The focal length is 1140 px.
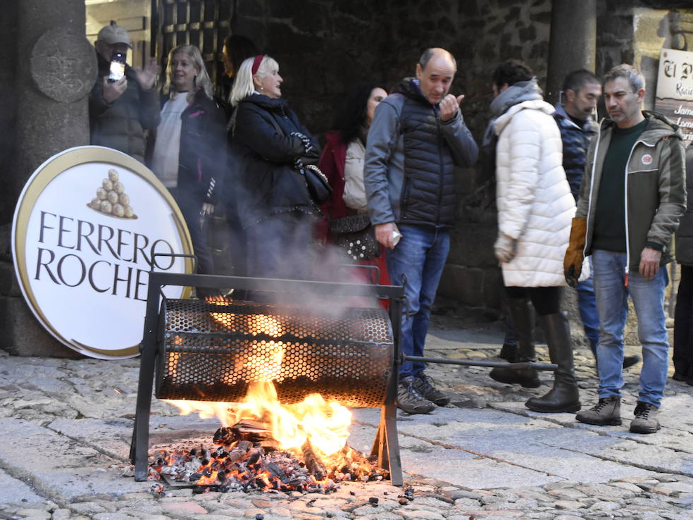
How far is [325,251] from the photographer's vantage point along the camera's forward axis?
21.3ft

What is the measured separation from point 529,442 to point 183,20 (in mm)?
6048

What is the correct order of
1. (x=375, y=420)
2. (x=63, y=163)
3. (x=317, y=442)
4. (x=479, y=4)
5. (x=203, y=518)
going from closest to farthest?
(x=203, y=518) → (x=317, y=442) → (x=375, y=420) → (x=63, y=163) → (x=479, y=4)

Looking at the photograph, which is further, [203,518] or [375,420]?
[375,420]

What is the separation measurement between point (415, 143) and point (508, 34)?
162 inches

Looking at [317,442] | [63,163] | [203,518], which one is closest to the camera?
[203,518]

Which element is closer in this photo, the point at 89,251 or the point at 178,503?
the point at 178,503

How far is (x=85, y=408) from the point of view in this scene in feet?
18.2

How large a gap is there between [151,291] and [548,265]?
2.60 meters

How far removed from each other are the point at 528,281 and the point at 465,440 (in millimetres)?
1129

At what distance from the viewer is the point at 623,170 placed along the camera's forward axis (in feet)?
18.7

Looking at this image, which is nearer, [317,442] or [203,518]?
[203,518]

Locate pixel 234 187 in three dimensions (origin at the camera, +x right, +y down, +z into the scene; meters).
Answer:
(-0.63, -0.41, 6.40)

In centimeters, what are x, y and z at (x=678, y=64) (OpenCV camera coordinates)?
(269, -158, 911)

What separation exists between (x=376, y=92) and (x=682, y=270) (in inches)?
98.4

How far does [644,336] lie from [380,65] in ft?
18.5

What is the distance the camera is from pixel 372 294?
4.34m

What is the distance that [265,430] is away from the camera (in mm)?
4708

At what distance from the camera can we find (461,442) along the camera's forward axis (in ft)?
17.2

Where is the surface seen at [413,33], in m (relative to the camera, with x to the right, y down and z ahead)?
(0.63, -2.11, 10.55)

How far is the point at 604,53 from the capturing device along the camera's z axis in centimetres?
921

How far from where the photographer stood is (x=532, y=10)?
9529 mm

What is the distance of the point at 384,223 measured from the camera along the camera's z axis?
5.85 m
